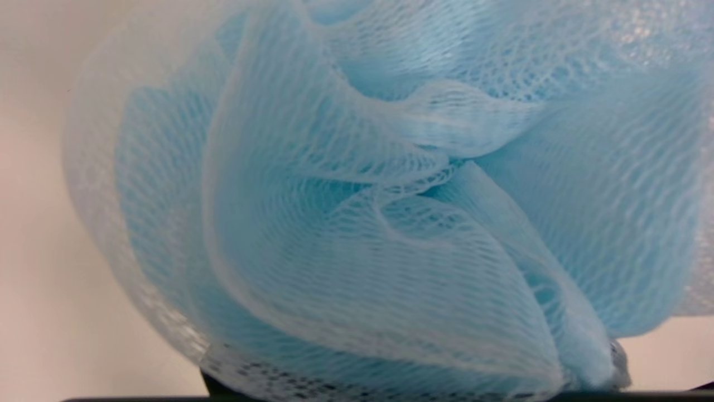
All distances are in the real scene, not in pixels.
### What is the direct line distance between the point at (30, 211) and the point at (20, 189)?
1.3 centimetres.

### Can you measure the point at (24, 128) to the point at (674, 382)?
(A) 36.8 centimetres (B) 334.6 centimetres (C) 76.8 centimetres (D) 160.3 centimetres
(A)

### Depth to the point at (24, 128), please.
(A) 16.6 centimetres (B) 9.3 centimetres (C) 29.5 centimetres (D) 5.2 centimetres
(A)

